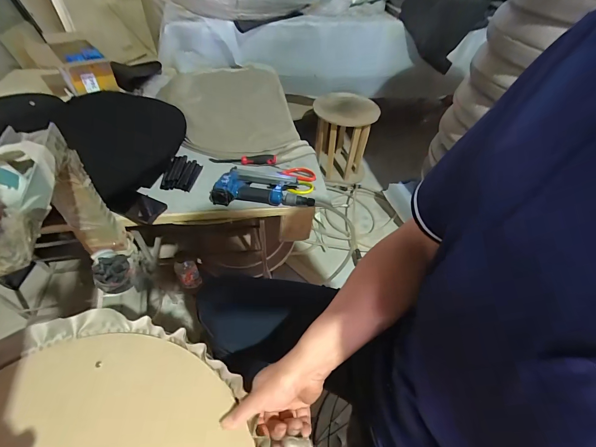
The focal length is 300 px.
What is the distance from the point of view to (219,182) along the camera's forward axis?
2.432 ft

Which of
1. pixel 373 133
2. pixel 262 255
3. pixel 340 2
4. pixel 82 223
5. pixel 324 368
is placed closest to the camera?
pixel 324 368

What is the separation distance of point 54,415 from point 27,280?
3.352ft

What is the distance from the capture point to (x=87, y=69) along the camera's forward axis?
100.6 cm

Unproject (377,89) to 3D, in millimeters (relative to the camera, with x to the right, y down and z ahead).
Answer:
(401, -677, 1497)

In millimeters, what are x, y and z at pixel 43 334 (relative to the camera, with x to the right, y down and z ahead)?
(-397, 174, 465)

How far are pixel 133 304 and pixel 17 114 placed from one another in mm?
964

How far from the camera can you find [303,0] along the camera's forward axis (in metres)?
1.230

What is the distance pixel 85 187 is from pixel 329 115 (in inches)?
40.72

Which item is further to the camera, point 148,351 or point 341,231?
point 341,231

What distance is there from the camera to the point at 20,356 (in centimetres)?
44.9

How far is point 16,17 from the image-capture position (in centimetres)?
136.3

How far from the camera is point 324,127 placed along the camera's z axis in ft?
4.803

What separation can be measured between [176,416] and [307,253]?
0.877 meters

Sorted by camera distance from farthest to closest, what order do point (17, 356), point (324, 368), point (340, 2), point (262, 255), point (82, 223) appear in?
point (340, 2)
point (262, 255)
point (82, 223)
point (17, 356)
point (324, 368)

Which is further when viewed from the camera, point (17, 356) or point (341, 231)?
point (341, 231)

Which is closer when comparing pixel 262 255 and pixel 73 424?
pixel 73 424

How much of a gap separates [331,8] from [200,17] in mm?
570

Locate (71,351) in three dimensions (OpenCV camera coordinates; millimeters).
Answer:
(-343, 194, 451)

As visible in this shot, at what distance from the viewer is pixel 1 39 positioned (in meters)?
1.249

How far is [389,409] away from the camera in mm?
356

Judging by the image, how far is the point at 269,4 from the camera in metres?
1.173

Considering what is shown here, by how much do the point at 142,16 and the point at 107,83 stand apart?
2.913ft
